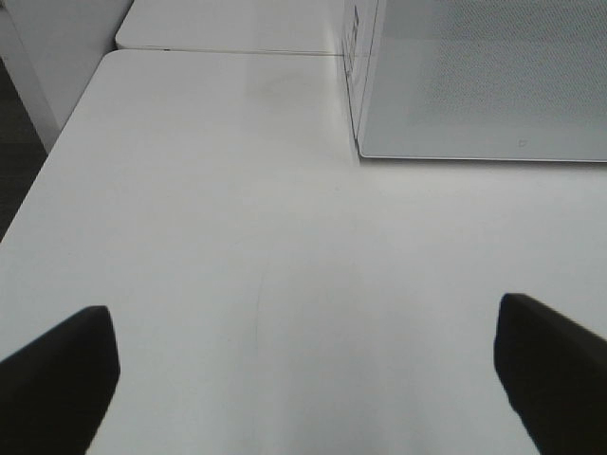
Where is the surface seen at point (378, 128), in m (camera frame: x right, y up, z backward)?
(0.081, 0.083, -0.492)

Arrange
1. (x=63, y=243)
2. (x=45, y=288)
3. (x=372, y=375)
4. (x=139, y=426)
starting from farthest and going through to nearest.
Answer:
(x=63, y=243), (x=45, y=288), (x=372, y=375), (x=139, y=426)

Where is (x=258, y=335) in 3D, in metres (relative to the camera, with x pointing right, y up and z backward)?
(-0.036, -0.106, -0.388)

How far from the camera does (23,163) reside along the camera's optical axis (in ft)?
5.121

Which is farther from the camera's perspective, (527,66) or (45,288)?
(527,66)

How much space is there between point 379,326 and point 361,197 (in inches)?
6.01

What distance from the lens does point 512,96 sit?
1.542 ft

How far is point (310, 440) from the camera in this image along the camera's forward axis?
13.14 inches

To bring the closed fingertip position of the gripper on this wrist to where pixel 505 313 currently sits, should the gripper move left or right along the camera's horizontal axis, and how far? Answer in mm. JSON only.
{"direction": "right", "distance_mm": 50}

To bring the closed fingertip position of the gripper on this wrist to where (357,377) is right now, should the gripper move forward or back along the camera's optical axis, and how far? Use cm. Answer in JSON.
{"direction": "forward", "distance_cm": 24.6}

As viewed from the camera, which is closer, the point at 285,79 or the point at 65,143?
the point at 65,143

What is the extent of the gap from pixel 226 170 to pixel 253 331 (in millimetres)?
202

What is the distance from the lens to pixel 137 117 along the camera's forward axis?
22.98 inches

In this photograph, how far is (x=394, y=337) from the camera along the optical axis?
39.1cm

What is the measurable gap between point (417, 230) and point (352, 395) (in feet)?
0.604

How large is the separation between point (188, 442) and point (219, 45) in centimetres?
56.0

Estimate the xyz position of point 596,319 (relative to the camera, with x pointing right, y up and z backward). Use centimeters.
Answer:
(25.6, -9.8, -41.1)

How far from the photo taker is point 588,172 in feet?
1.779

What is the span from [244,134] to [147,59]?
0.731ft

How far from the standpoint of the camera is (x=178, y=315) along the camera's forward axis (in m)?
0.397

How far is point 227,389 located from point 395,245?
0.206 m

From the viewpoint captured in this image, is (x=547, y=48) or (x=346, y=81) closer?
(x=547, y=48)

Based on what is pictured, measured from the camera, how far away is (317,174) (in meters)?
0.523

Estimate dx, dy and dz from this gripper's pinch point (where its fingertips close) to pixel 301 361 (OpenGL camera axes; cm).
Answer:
(0.0, -9.1, -25.2)

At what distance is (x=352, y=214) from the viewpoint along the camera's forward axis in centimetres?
48.4

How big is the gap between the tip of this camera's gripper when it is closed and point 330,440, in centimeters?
25.3

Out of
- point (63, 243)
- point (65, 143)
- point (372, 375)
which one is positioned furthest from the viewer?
point (65, 143)
